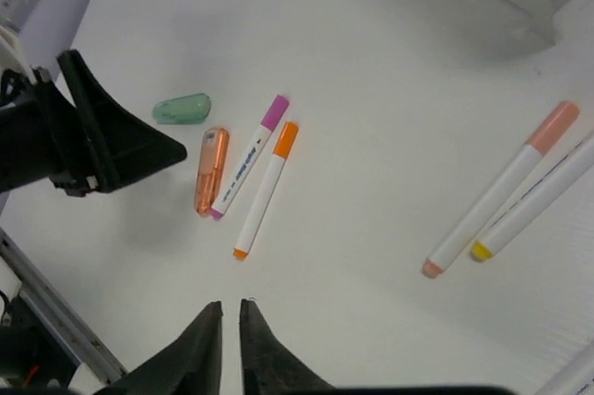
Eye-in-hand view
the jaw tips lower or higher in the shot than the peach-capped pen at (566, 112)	lower
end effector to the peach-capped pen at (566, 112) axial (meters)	0.135
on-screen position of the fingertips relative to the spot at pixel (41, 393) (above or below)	above
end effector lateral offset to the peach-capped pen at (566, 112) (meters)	right: 0.186
